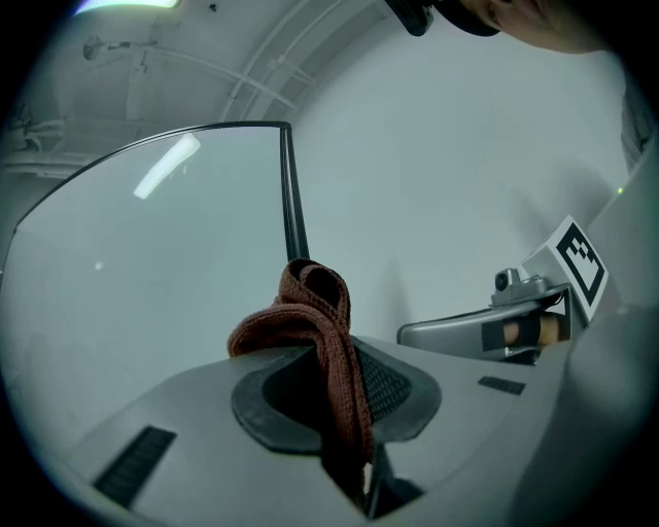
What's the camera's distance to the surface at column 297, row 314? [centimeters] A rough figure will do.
8 centimetres.
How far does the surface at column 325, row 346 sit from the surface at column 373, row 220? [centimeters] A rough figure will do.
47 centimetres.
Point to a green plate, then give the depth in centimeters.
No green plate visible.
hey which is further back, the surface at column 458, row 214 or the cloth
The surface at column 458, row 214.
